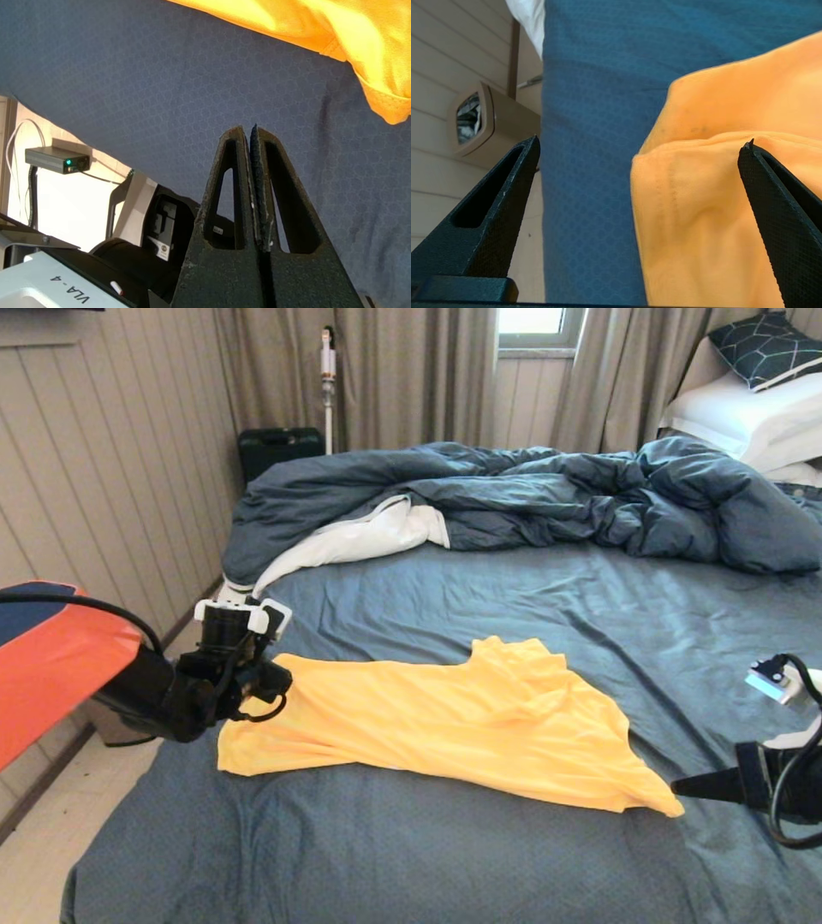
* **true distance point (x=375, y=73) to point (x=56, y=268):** 42.7 centimeters
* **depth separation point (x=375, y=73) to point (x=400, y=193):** 4.1 centimeters
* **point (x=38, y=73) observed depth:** 38.4 centimeters
